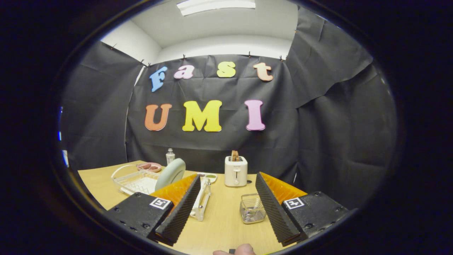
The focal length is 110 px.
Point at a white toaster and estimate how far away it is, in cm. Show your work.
Pixel: (236, 171)
Edges: (224, 171), (247, 171)
Size in the image = 247 - 224 = 23 px
True size ≈ 12.0 cm
Distance = focal length × true size / size in the image = 110 × 12.0 / 23 = 57.4 cm
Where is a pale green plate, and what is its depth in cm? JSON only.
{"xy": [171, 173], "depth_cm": 30.7}
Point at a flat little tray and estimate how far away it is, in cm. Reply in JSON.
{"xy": [209, 176], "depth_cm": 70.1}
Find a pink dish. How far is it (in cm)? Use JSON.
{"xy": [150, 166], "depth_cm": 70.1}
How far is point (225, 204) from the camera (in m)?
0.355
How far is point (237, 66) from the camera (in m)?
1.025
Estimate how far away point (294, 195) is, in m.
0.074
